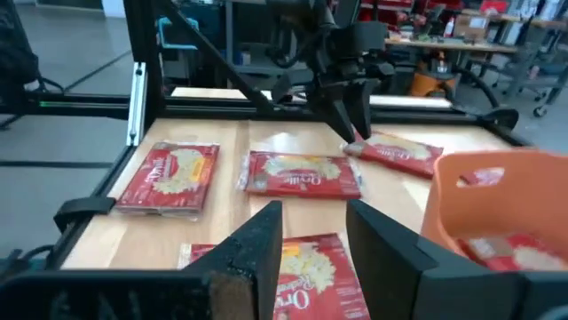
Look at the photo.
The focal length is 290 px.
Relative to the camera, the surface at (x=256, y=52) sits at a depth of 2.97 meters.
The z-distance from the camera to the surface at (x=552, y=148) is 2.48 meters.
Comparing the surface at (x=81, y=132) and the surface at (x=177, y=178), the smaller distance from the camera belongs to the surface at (x=177, y=178).
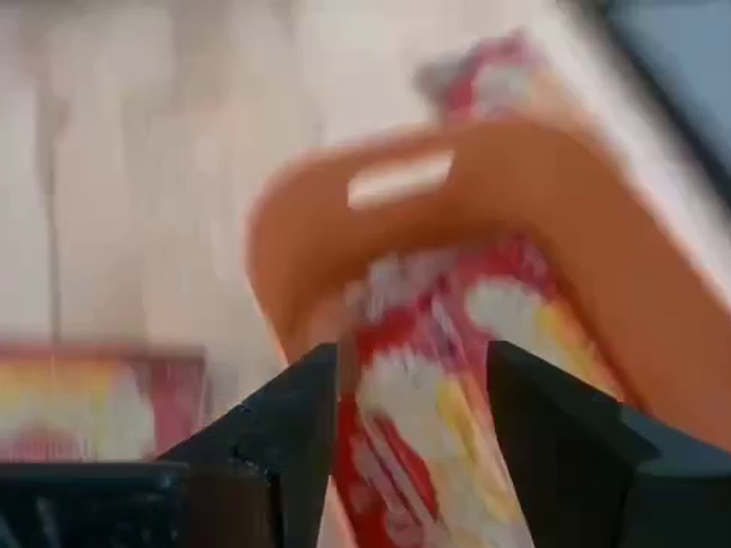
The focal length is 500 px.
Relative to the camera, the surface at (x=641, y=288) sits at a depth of 0.24 meters.
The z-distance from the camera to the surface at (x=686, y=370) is 0.23 meters.
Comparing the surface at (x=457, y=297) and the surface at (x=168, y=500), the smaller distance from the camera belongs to the surface at (x=168, y=500).
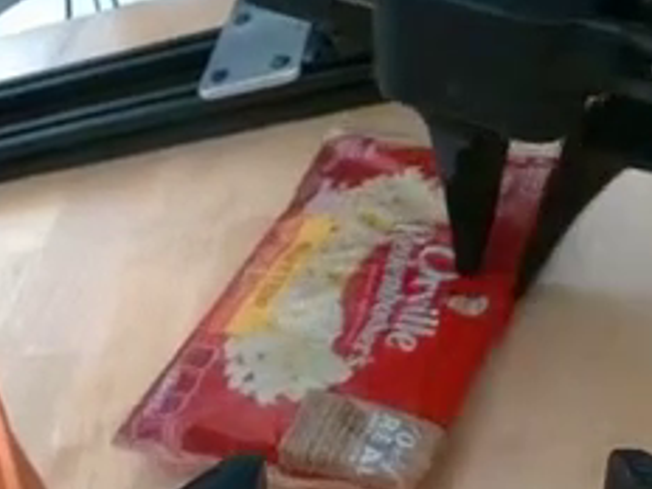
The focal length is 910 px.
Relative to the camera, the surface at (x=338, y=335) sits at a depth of 0.29 meters.
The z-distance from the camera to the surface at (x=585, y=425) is 0.25 meters.
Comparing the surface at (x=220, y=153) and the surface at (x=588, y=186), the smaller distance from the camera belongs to the surface at (x=588, y=186).
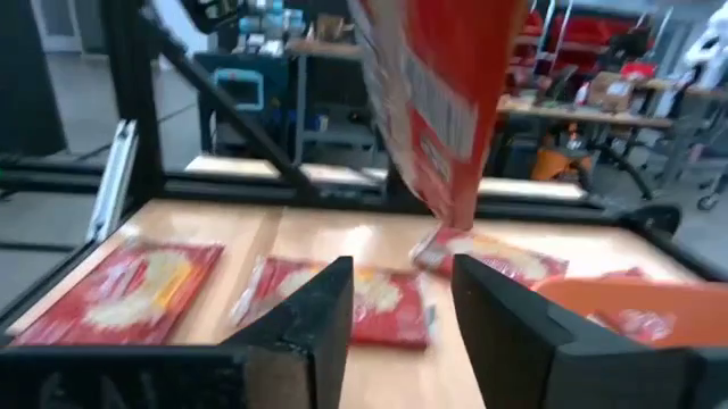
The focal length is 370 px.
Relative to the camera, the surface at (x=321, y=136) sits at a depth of 2.71 meters.
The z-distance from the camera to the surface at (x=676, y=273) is 0.46 meters.
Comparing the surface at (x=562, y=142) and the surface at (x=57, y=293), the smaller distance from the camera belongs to the surface at (x=57, y=293).
